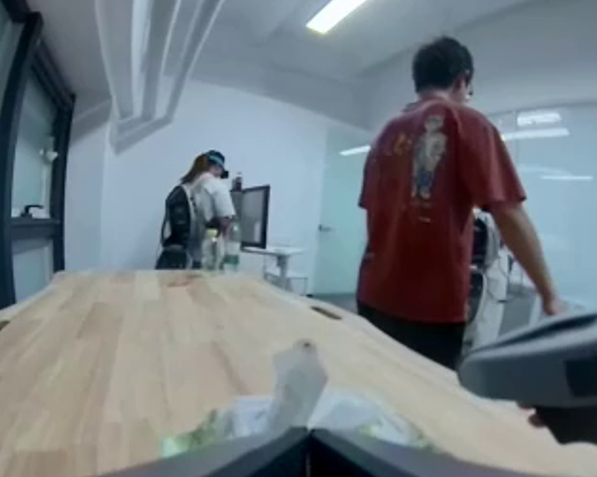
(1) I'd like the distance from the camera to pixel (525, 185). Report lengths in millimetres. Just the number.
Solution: 2404
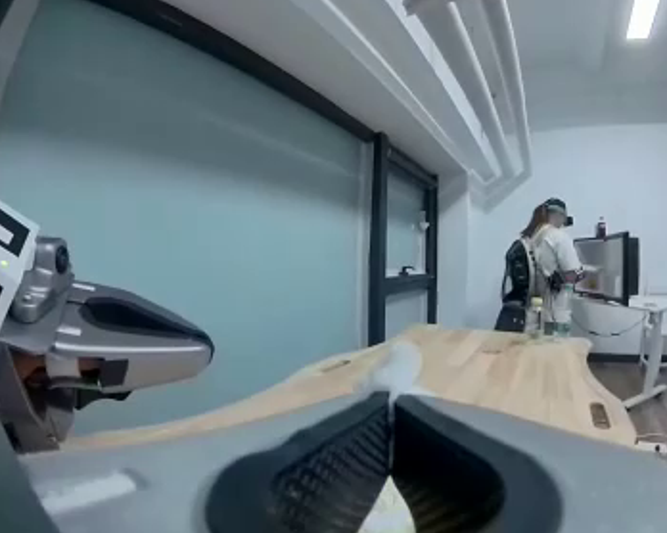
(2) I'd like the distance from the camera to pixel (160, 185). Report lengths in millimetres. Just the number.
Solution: 815
